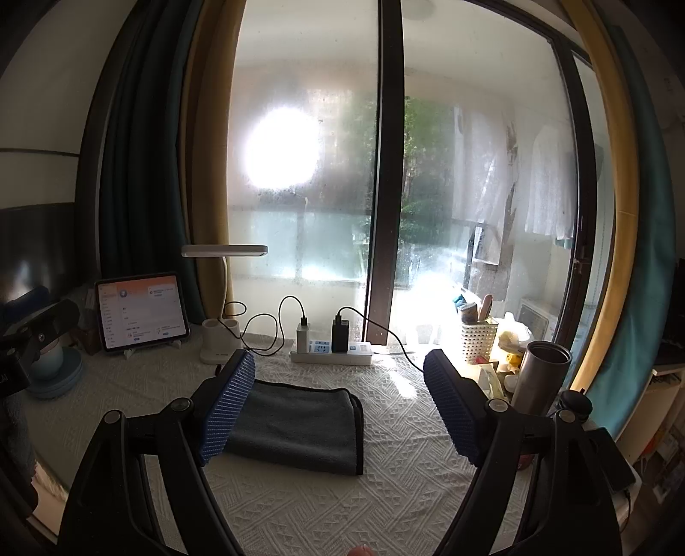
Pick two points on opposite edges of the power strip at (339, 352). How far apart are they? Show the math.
Actual span ≈ 18.8 cm
Edge pixels: (290, 351), (372, 354)
Apparent span = √((372 - 290)² + (354 - 351)²) = 82 px
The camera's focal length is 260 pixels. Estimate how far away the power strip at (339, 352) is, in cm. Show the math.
Depth = focal length × actual span / apparent span = 260 × 18.8 / 82 = 59.6 cm
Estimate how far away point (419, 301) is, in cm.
77.0
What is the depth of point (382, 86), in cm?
60.1
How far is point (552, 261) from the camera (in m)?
0.76
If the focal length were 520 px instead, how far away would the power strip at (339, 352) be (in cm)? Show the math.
Depth = focal length × actual span / apparent span = 520 × 18.8 / 82 = 119.2 cm
